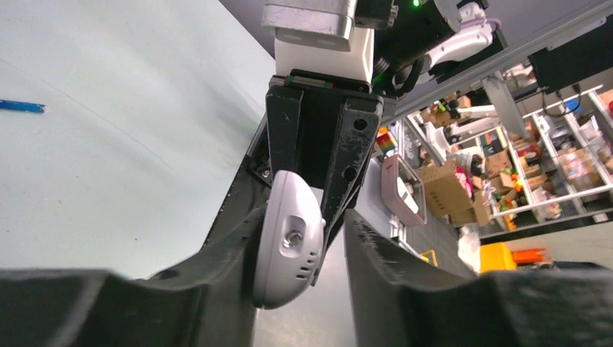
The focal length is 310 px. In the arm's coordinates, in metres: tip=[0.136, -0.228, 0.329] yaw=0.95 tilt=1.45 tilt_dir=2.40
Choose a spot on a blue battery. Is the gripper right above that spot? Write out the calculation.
Blue battery: at (19, 107)
Where the gripper would land: (100, 295)
Offset right in the image ≈ -0.141 m
Offset up in the image ≈ 0.183 m
Image right, in the arm's axes = (cos(yaw), sin(yaw)) = (cos(0.95), sin(0.95)) = (0.582, 0.813)
Image up, in the arm's axes = (-sin(yaw), cos(yaw)) = (-0.813, 0.582)
Move = offset right * image right + offset up * image up = -0.141 * (0.582, 0.813) + 0.183 * (-0.813, 0.582) = (-0.231, -0.008) m
Target = tip + move = (0.136, -0.228) + (-0.231, -0.008) = (-0.095, -0.236) m
Length of the move = sqrt((-0.231)^2 + (-0.008)^2) = 0.231 m
Lined up (within 0.02 m)? 0.231 >= 0.02, so no
